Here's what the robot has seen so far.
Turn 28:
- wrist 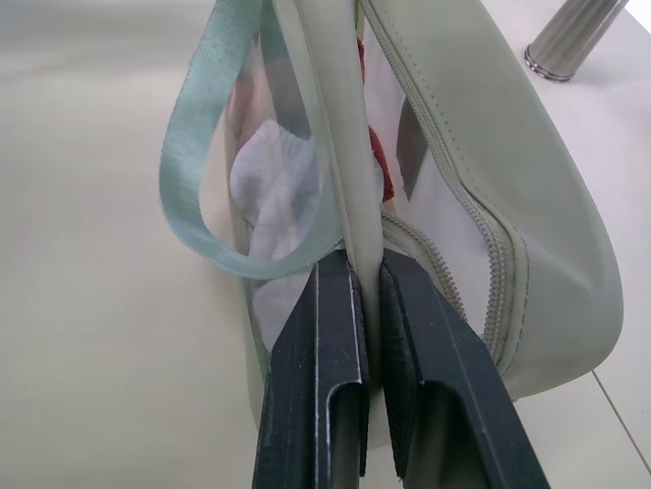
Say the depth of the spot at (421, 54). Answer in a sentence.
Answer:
The z-distance from the camera to the spot at (421, 54) is 0.120 m.
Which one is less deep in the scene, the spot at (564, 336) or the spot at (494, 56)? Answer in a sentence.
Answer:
Of the spot at (564, 336) and the spot at (494, 56), the shallower in depth is the spot at (564, 336).
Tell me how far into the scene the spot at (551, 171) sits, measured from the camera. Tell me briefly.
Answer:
The spot at (551, 171) sits 0.115 m from the camera.
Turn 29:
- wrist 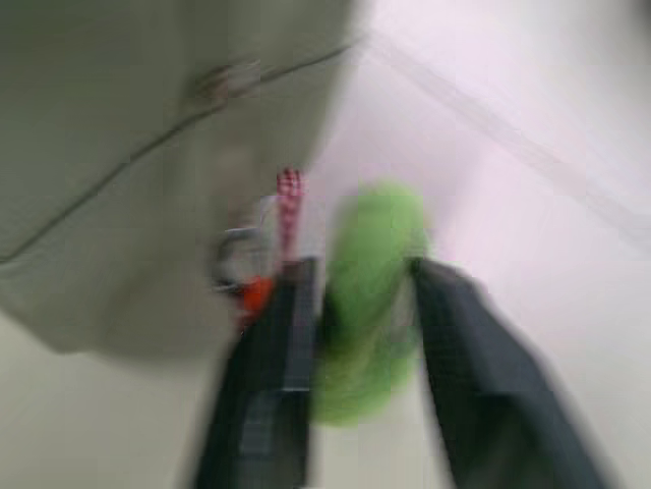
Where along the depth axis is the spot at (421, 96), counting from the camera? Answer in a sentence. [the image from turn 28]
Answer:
Along the camera's viewing axis, the spot at (421, 96) is 0.115 m out.
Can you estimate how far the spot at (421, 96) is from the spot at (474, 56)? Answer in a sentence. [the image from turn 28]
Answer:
Going straight from the spot at (474, 56) to the spot at (421, 96) covers 0.027 m.
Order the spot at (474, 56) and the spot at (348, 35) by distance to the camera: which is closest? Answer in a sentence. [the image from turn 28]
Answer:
Of the two, the spot at (474, 56) and the spot at (348, 35), the one nearest the camera is the spot at (348, 35).
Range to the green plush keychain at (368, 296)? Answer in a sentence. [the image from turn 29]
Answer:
The depth of the green plush keychain at (368, 296) is 0.085 m.
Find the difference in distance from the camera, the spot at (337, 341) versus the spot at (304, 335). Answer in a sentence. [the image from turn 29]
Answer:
Relative to the spot at (304, 335), the spot at (337, 341) is further back by 0.021 m.
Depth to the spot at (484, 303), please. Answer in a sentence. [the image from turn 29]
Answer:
Seen from the camera, the spot at (484, 303) lies at a depth of 0.076 m.
